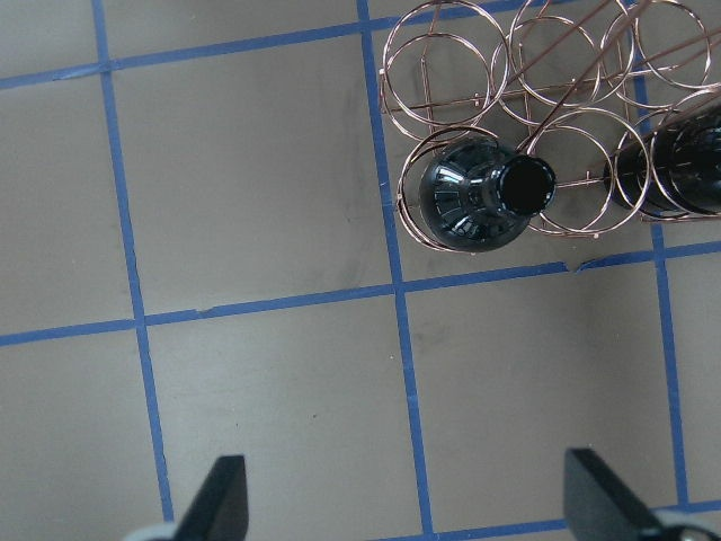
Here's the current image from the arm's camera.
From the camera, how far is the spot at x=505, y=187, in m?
0.222

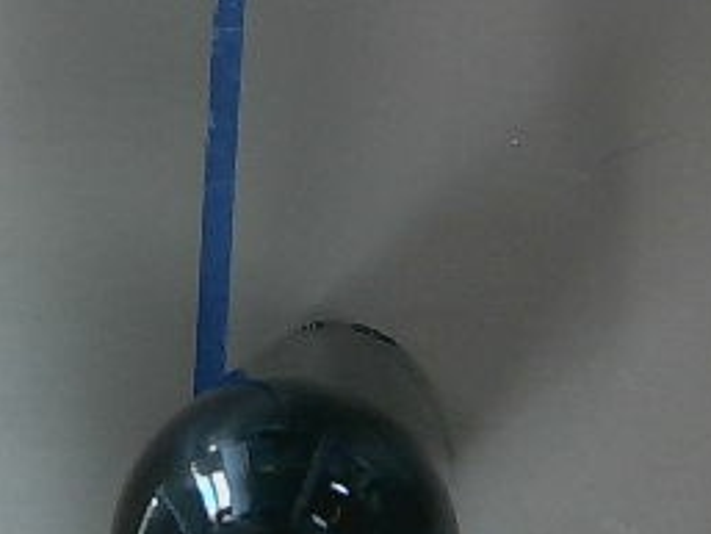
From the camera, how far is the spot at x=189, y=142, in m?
0.408

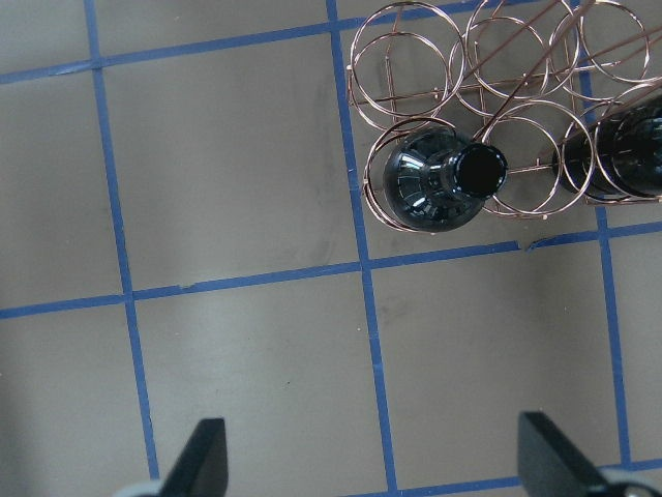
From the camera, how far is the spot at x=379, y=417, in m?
0.488

